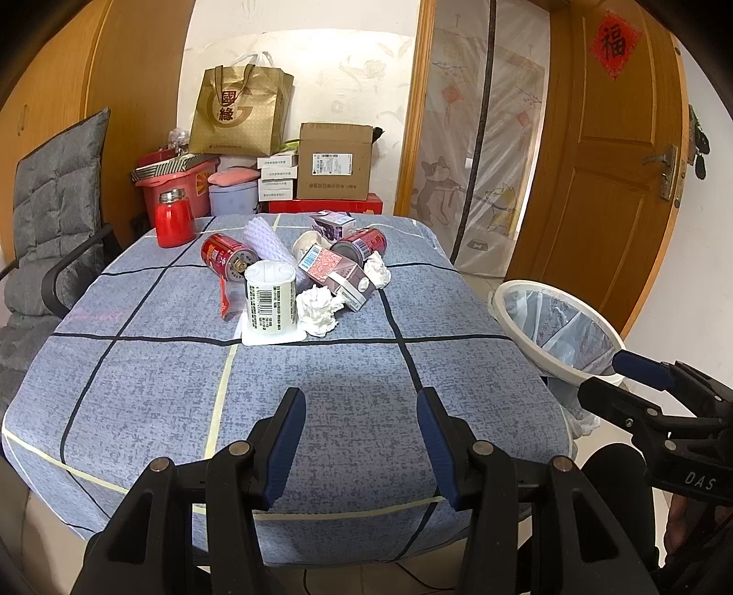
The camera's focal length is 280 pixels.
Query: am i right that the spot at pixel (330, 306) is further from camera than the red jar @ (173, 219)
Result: no
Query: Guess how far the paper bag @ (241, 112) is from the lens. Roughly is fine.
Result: 0.62 meters
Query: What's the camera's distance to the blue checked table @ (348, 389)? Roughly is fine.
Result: 0.21 meters
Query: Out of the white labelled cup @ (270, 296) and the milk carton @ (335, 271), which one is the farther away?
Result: the milk carton
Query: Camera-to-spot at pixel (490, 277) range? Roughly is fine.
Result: 1.65 meters
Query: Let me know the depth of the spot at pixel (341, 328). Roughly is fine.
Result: 0.28 meters
